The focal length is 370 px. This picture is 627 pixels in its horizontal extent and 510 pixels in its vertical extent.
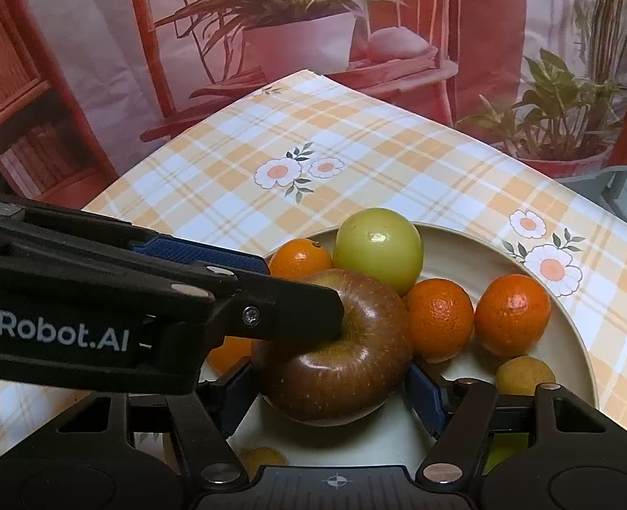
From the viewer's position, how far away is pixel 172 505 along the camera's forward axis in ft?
0.150

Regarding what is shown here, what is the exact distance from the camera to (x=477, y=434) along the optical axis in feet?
0.217

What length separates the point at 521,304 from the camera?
0.144 meters

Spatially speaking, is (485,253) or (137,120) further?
(137,120)

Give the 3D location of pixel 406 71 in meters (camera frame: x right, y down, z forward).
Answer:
(0.127, -0.261, 0.475)

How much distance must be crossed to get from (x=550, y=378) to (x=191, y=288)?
149mm

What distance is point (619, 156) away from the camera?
1.988 feet

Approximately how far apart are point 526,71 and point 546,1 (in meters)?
0.128

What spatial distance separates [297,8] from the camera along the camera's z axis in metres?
0.394

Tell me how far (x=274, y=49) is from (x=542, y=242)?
0.394 metres

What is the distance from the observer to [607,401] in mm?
139

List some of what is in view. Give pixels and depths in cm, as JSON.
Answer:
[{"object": "printed curtain", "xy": [299, 22], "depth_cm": 40.9}, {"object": "cream plate", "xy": [466, 245], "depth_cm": 18.5}]

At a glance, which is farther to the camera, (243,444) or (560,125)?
(560,125)

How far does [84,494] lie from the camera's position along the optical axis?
0.043 m

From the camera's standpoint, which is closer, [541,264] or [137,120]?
[541,264]

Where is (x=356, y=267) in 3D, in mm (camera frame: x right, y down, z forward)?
(20, 6, 169)

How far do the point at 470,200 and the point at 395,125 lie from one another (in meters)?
0.116

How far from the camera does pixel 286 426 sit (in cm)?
16.5
